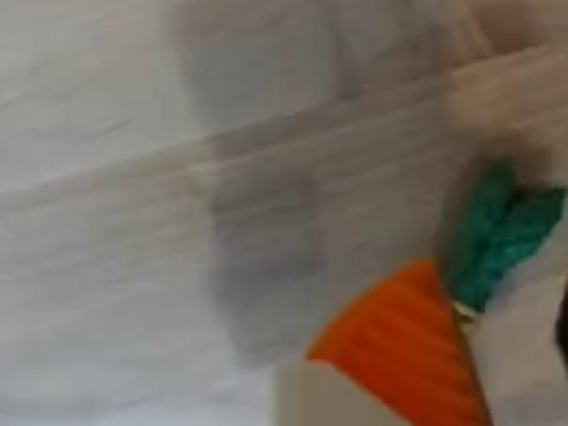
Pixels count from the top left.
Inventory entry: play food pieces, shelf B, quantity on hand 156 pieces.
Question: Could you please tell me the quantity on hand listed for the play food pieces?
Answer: 156 pieces

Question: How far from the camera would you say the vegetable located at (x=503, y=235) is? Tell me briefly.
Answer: Its depth is about 27.6 cm.

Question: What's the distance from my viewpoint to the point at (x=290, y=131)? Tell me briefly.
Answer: Close to 28.3 cm.

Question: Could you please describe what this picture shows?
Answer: A blurry close-up shows an orange, carrot-like object with a green leafy top over a pale, wood-grained surface, with a dark object just visible at the right edge.

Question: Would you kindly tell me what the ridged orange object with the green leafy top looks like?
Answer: A toy carrot

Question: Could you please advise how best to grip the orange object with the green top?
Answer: Gently, by its orange body

